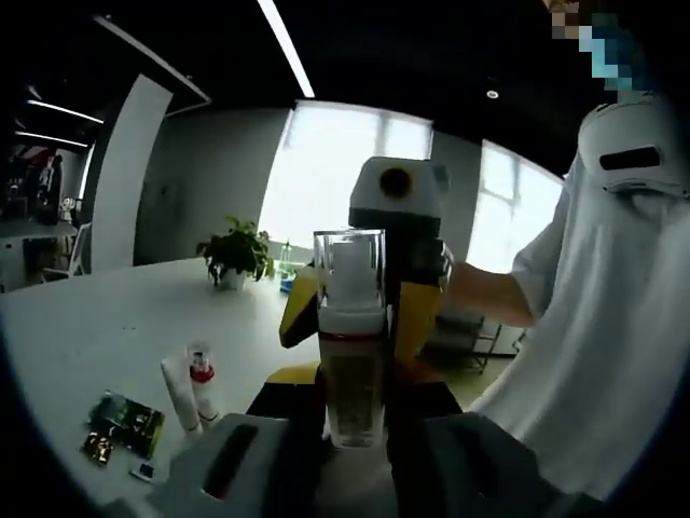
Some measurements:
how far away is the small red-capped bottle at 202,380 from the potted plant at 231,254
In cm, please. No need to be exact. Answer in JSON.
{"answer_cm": 79}
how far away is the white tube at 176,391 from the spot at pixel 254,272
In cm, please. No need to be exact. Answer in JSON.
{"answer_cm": 87}
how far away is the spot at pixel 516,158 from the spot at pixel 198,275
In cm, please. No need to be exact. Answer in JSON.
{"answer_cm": 363}
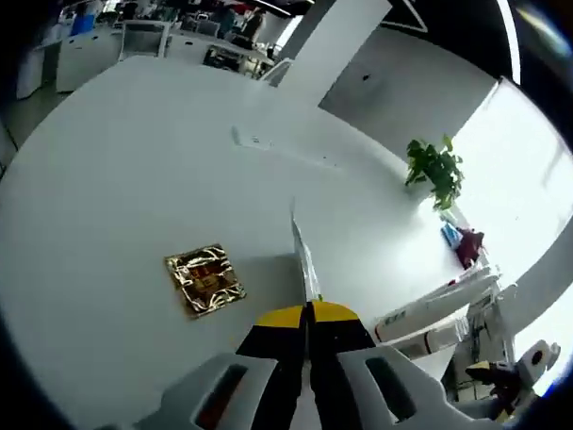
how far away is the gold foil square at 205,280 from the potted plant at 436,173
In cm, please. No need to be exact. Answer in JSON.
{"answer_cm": 96}
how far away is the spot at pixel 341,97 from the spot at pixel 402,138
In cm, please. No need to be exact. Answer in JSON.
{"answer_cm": 135}
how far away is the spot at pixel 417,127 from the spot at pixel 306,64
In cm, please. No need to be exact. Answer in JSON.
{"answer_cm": 169}
